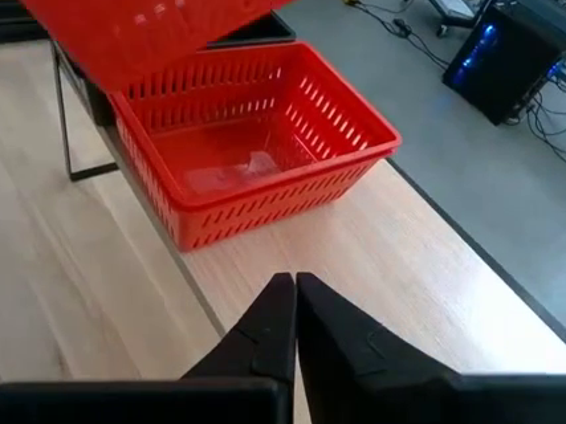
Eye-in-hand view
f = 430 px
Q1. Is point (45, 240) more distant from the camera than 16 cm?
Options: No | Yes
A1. Yes

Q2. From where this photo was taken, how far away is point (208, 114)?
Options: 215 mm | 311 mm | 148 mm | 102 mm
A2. 311 mm

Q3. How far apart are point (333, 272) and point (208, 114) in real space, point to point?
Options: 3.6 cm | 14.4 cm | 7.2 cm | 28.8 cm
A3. 14.4 cm

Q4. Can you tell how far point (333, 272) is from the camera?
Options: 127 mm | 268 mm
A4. 268 mm

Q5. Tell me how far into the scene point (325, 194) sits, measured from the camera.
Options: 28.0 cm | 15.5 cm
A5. 28.0 cm

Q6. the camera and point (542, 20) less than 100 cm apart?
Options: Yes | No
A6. No

